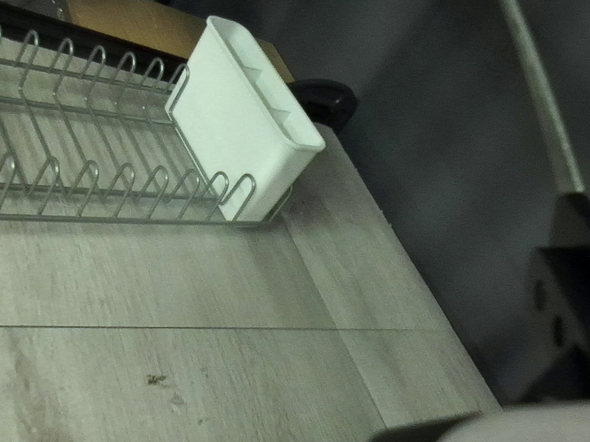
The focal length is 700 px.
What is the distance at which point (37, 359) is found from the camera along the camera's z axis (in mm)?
403

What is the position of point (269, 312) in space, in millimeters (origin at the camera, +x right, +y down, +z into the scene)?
(-19, 70, 542)

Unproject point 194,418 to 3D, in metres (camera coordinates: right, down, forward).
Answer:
(-0.061, 0.121, 0.434)

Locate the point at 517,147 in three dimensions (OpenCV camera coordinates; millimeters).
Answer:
(222, -73, 701)

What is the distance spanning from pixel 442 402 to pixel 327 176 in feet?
0.900

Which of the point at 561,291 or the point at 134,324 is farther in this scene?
the point at 134,324

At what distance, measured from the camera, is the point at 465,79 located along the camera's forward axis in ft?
2.442

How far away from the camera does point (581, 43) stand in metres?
0.662

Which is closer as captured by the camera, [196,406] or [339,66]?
[196,406]

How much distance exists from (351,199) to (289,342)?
25.0 cm

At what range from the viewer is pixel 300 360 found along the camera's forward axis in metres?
0.523

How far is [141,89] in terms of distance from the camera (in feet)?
2.136

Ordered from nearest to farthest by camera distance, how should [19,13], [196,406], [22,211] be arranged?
[196,406]
[22,211]
[19,13]

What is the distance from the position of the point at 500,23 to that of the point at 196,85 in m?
0.323

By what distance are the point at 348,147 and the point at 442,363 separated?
31.6 centimetres

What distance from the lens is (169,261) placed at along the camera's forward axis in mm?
520

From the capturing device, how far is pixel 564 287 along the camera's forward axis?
0.135m

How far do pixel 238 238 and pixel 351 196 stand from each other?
199mm

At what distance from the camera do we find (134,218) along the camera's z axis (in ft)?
1.705

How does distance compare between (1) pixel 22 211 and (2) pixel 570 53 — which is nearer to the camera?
(1) pixel 22 211

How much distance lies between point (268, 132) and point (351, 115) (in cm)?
32.4

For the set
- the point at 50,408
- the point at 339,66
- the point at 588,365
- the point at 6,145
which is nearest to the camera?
the point at 588,365

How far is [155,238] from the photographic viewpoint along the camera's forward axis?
0.531 meters
